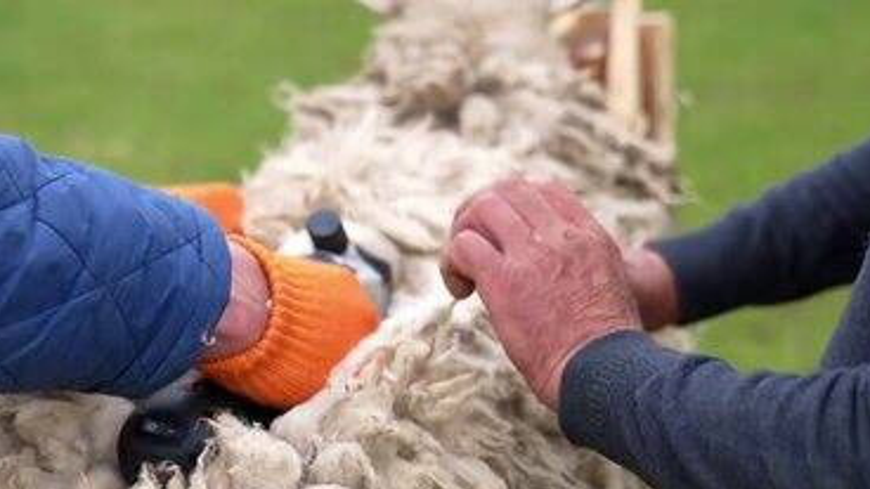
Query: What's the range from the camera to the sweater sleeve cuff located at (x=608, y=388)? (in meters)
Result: It's roughly 1.936 m from the lens.
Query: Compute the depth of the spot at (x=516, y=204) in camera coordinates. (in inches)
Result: That's 84.1 in.
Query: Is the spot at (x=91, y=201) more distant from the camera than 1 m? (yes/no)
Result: yes
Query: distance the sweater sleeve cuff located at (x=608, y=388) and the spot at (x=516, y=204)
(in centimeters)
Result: It comes to 24.6 cm.
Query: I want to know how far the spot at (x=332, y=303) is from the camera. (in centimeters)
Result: Close to 215.1 cm.
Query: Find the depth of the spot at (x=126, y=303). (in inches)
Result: It's about 76.7 in away.
